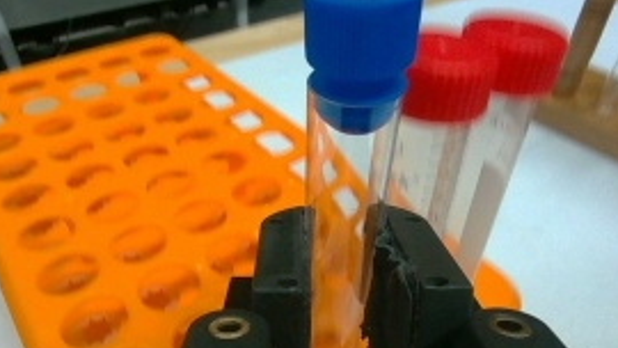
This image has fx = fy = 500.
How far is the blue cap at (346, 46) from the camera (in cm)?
5.9
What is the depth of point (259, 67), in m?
0.359
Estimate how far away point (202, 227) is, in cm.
16.7
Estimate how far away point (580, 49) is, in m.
0.275
